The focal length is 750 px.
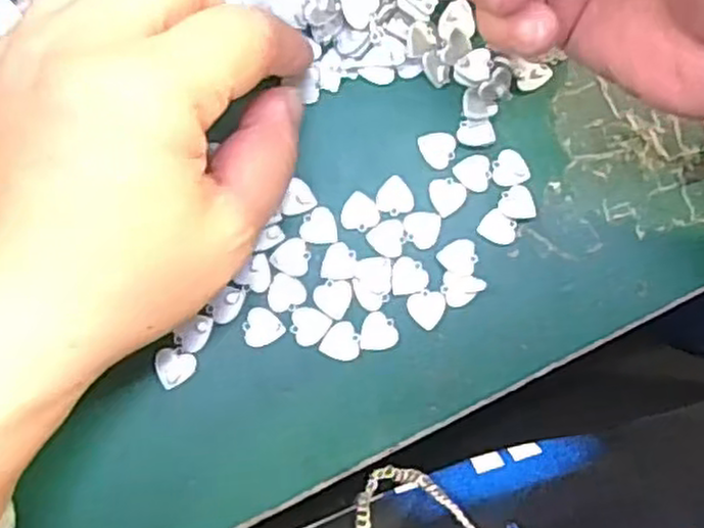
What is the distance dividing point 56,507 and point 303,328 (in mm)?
92

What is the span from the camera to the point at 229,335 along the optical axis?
0.798 feet

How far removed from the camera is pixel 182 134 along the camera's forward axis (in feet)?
0.587

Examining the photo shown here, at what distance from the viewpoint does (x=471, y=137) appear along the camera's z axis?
250mm

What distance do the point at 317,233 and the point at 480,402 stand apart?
0.254ft

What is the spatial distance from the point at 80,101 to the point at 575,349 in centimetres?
16.9

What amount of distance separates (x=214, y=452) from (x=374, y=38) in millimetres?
143

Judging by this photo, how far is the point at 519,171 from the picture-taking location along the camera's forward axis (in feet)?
0.823

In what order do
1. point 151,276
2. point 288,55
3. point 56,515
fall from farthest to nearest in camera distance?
1. point 56,515
2. point 288,55
3. point 151,276

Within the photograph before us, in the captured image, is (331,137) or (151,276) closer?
(151,276)

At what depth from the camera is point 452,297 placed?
0.809 feet

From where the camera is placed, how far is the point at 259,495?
0.240m

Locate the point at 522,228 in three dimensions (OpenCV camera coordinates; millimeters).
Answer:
(57, -12, 250)

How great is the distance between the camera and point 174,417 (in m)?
0.241

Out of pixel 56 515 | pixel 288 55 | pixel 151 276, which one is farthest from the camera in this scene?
pixel 56 515

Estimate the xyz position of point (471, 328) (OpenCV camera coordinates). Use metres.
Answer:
(0.040, 0.021, 0.247)

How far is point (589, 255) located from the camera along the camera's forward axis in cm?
25.1

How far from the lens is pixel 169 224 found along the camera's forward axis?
0.182 m

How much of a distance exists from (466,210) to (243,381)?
91 mm

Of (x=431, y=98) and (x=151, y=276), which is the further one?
(x=431, y=98)

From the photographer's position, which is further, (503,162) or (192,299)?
(503,162)

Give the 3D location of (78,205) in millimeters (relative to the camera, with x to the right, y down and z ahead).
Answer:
(-62, -13, 176)
